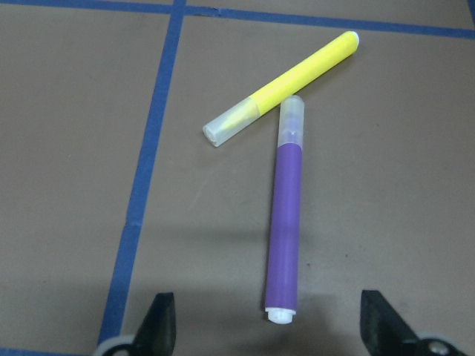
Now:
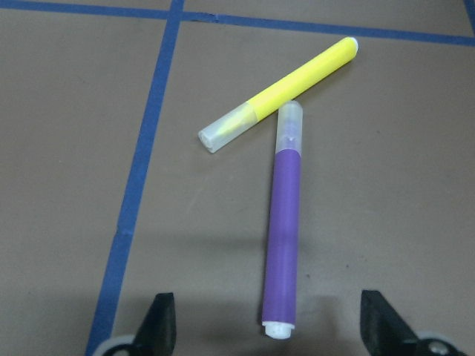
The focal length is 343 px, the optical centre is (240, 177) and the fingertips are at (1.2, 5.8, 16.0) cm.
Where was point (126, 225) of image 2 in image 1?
[135, 216]
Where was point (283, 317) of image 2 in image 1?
[284, 303]
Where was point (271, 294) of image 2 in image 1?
[273, 282]
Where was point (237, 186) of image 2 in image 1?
[241, 179]
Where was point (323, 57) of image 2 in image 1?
[325, 51]
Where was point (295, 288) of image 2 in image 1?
[296, 276]
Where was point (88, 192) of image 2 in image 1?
[98, 185]
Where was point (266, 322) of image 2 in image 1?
[268, 309]
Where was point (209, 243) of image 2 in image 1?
[214, 234]
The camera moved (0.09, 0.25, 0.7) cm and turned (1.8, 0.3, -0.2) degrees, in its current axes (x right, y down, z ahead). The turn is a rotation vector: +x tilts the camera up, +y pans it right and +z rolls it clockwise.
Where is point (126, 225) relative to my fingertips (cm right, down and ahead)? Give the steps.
In image 1: (135, 216)
Lens distortion: small
Corrected for the turn = (135, 216) rotated by (-1.8, -0.3, 0.2) degrees = (132, 227)
Disparity in x = 132 - 126 = 6 px, too small to triangulate
Depth ≈ 18.4 cm
Right of the camera = (x - centre x) × depth / focal length = (126 - 240) × 18.4 / 343 = -6.1 cm
Down from the camera = (y - centre y) × depth / focal length = (225 - 177) × 18.4 / 343 = 2.6 cm
From the fingertips = (right, down, depth) - fingertips = (-6.1, 2.6, 18.4) - (1.2, 5.8, 16.0) = (-7.3, -3.2, 2.4) cm
Between the fingers? no
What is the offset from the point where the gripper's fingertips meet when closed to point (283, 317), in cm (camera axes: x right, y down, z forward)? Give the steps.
In image 1: (284, 303)
Lens distortion: small
Corrected for the turn = (284, 303) rotated by (-1.8, -0.3, 0.2) degrees = (282, 315)
Disparity in y = 315 - 317 = -2 px, too small to triangulate
Depth ≈ 15.7 cm
Right of the camera = (x - centre x) × depth / focal length = (283 - 240) × 15.7 / 343 = 2.0 cm
Down from the camera = (y - centre y) × depth / focal length = (317 - 177) × 15.7 / 343 = 6.4 cm
From the fingertips = (right, down, depth) - fingertips = (2.0, 6.4, 15.7) - (1.2, 5.8, 16.0) = (0.8, 0.6, -0.3) cm
Between the fingers? yes
